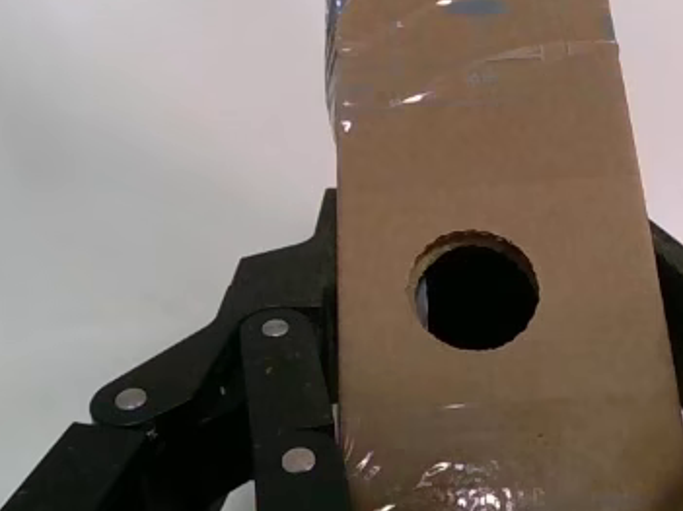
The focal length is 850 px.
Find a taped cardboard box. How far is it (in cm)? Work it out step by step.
Position in the image: (508, 393)
Opposite edges: (338, 266), (645, 212)
Apparent size = sqrt((645 - 338)^2 + (266 - 212)^2) = 312 px
True size ≈ 4.8 cm
Distance = focal length * true size / apparent size = 850 * 4.8 / 312 = 13.1 cm
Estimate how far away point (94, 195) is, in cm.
33.0
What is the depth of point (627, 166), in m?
0.134
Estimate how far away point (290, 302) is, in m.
0.123
